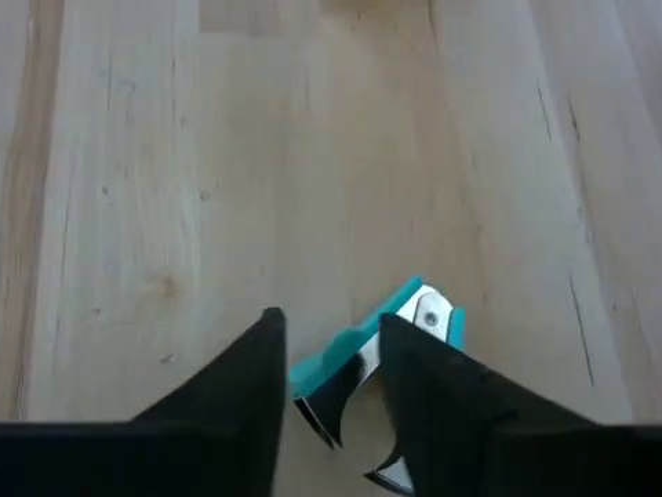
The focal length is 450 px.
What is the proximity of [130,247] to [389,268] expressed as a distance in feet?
0.262

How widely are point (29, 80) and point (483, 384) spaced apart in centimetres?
15.5

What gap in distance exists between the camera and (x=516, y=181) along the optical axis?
6.57 inches

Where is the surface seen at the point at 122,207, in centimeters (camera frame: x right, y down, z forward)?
(-6.3, -1.2, 13.0)

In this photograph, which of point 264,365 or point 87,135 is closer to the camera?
point 264,365

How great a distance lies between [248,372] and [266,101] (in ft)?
0.356

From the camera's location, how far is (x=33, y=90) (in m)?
0.134

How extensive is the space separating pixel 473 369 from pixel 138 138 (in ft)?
0.390

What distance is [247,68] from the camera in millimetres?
156

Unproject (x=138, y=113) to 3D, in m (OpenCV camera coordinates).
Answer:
(-0.063, -0.044, 0.141)

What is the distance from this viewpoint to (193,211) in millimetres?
135

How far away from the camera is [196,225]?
13.4cm

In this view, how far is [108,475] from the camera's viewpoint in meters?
0.034

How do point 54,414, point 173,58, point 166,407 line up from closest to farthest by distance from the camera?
1. point 166,407
2. point 54,414
3. point 173,58

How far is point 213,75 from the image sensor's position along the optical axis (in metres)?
0.152

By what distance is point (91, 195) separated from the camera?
12.9cm

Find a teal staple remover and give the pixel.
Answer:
(362, 349)

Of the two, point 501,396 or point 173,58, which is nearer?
point 501,396
